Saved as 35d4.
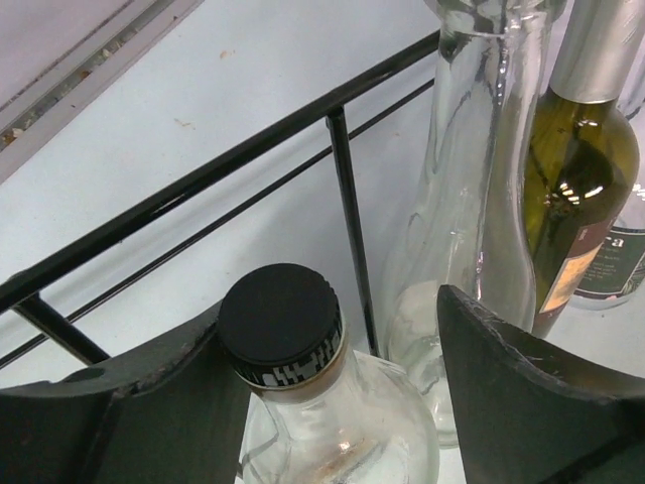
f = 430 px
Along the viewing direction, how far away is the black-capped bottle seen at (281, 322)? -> It's roughly 9.6 centimeters from the lens.
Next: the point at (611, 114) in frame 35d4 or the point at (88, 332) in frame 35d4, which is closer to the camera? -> The point at (611, 114) in frame 35d4 is closer to the camera.
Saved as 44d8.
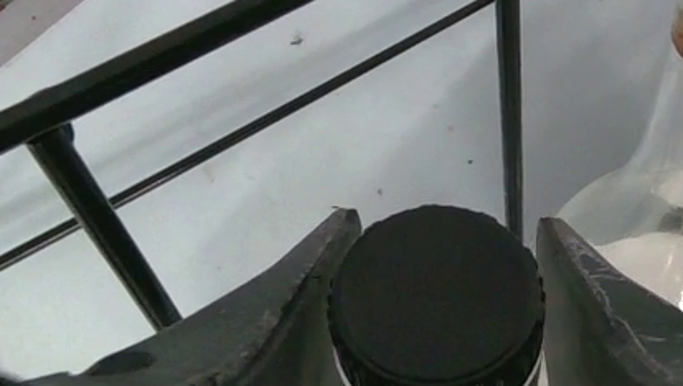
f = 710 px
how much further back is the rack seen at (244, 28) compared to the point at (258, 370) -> 2.3 centimeters, approximately.
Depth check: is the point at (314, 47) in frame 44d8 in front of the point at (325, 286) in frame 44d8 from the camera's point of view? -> no
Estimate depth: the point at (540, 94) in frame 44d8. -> Its depth is about 34.7 centimeters.
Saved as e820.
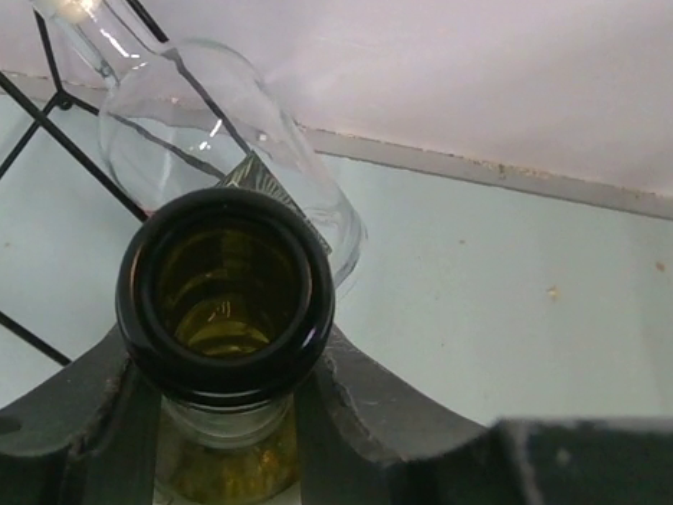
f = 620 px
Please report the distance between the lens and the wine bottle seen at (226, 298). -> The wine bottle seen at (226, 298) sits about 12.4 centimeters away.
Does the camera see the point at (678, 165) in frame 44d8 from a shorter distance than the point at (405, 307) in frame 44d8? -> no
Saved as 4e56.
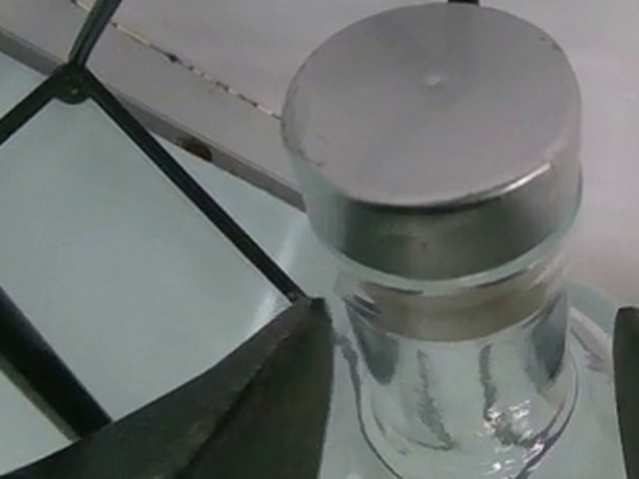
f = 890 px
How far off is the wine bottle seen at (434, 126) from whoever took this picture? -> 9.7 centimeters or so.
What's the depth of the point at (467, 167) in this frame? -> 9.3 centimeters or so.
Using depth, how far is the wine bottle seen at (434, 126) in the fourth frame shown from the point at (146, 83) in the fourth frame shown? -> Roughly 21.1 centimeters in a straight line.
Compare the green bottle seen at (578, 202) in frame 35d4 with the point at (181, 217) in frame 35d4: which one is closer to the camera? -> Pretty sure it's the green bottle seen at (578, 202) in frame 35d4.
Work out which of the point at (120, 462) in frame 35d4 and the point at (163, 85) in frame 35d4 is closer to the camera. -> The point at (120, 462) in frame 35d4.
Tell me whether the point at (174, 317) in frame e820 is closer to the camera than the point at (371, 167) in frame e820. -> yes
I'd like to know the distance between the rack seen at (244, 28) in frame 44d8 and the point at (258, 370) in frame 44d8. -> Approximately 5.0 centimeters.
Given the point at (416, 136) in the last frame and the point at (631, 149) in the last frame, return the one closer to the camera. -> The point at (416, 136) in the last frame is in front.
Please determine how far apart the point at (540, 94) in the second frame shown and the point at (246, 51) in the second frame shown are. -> 14.5 centimeters
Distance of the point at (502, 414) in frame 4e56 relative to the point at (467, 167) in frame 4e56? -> The distance is about 5.1 centimeters.
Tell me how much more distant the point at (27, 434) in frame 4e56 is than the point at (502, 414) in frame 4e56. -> The point at (27, 434) in frame 4e56 is 13.0 centimeters farther back.
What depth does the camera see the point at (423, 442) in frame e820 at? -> Roughly 6.8 centimeters from the viewpoint.
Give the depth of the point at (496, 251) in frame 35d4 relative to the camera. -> That's 16.1 centimeters.
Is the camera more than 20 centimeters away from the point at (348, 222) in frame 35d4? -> no
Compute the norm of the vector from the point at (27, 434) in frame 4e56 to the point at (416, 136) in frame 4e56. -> 19.6 centimeters or so.
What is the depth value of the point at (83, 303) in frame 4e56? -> About 27.1 centimeters from the camera.
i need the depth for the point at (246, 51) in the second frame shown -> It's roughly 31.2 centimeters from the lens.
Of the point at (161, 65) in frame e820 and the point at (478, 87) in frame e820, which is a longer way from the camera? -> The point at (478, 87) in frame e820, it's more distant.
